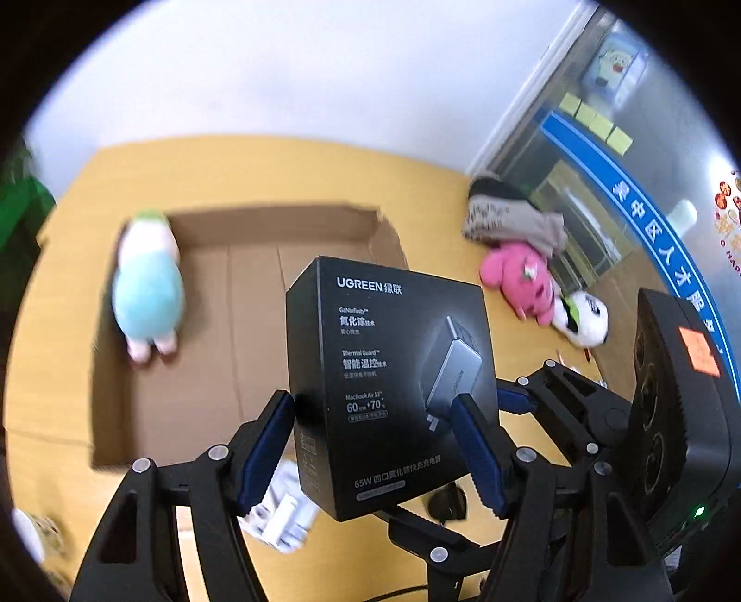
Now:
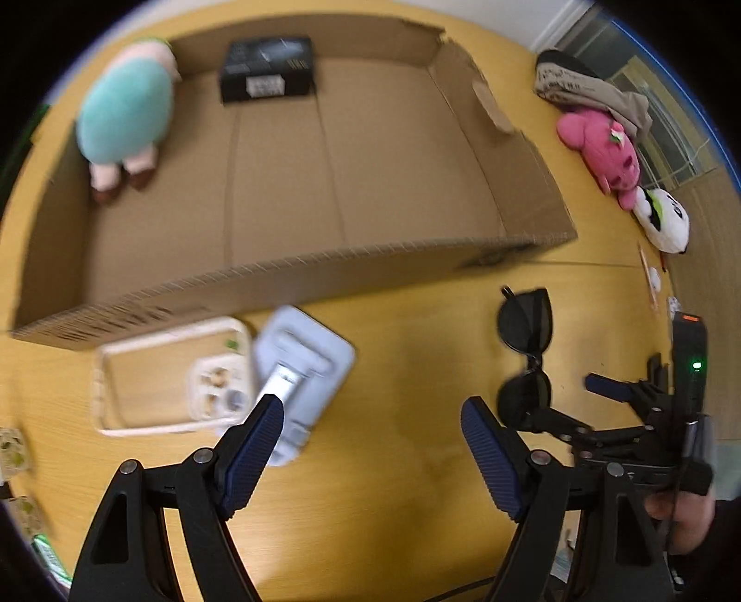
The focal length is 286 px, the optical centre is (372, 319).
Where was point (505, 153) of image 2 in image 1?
hidden
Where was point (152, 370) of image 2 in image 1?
hidden
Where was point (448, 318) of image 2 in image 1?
hidden
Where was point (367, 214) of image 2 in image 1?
hidden
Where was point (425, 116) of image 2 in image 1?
hidden
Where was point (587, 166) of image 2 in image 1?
[507, 297]
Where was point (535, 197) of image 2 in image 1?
hidden
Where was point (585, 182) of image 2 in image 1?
[504, 315]
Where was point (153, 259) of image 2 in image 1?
[190, 424]
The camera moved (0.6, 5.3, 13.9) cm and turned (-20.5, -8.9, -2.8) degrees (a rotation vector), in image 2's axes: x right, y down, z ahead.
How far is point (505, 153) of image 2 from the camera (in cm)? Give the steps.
Match in image 1: hidden, so can't triangulate
Depth by eye ≈ 22.8 cm
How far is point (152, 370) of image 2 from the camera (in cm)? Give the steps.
Match in image 1: hidden, so can't triangulate
Depth by eye ≈ 16.5 cm
